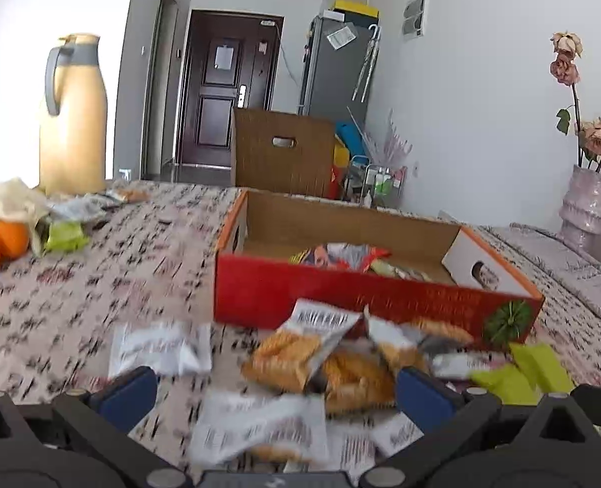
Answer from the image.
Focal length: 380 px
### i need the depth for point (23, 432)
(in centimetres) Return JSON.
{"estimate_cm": 5.6}

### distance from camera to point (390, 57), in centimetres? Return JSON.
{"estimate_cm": 256.3}

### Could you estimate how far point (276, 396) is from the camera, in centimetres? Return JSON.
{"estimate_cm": 24.8}

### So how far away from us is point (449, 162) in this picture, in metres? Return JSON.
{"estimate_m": 1.716}

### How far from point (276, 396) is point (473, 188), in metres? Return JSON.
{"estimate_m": 1.501}

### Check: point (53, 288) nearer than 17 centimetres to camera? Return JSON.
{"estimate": false}

